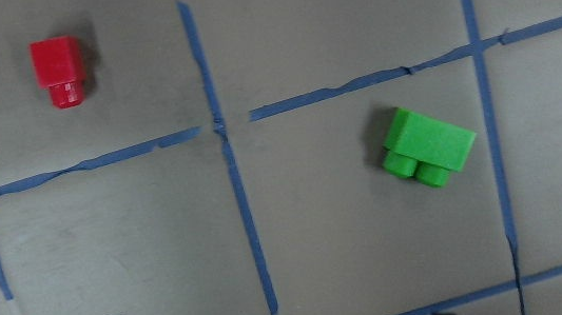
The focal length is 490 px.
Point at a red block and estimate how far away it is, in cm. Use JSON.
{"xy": [59, 72], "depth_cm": 40.0}
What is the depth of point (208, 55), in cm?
43.1
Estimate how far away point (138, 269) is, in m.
0.468
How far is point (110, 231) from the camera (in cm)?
46.0
